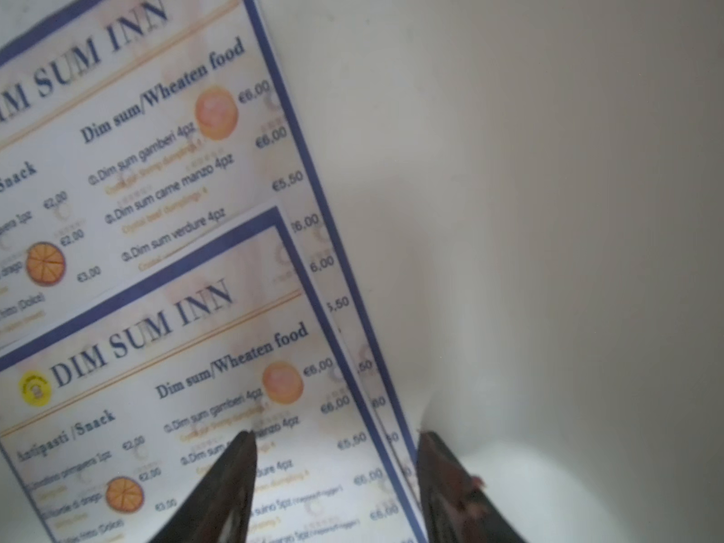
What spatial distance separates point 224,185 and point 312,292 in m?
0.04

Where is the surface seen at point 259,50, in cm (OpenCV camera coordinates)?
(-2.8, -5.5, 8.0)

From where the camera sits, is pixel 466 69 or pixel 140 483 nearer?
pixel 466 69

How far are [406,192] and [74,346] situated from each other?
0.12m

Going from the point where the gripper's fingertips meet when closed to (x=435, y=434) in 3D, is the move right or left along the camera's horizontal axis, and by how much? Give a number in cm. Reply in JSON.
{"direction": "right", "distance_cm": 2.8}

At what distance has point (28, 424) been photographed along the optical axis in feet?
0.33

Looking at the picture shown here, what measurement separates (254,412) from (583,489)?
0.10 m

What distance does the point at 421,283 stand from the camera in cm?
8.6

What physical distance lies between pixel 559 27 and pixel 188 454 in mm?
155

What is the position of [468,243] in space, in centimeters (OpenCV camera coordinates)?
(2.8, -0.7, 8.3)

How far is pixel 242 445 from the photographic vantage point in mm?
80

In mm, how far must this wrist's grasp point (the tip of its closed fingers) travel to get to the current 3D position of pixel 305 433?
12

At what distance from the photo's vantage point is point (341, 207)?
8.5 centimetres

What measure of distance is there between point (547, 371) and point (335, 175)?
0.08 meters

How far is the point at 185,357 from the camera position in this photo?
94mm

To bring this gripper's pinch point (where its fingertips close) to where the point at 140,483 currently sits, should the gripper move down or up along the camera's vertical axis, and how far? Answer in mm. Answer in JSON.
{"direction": "down", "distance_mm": 20}

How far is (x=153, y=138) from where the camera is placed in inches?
3.33

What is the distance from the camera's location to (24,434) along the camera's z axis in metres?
0.10

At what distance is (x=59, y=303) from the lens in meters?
0.09

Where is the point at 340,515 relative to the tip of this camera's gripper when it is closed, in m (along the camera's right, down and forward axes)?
(-0.001, 0.023, 0.004)

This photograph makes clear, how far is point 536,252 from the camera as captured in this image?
3.27 inches

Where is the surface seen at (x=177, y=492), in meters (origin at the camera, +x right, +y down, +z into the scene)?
(-0.065, 0.072, 0.102)

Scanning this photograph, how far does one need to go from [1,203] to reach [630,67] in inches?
7.12

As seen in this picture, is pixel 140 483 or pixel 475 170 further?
pixel 140 483
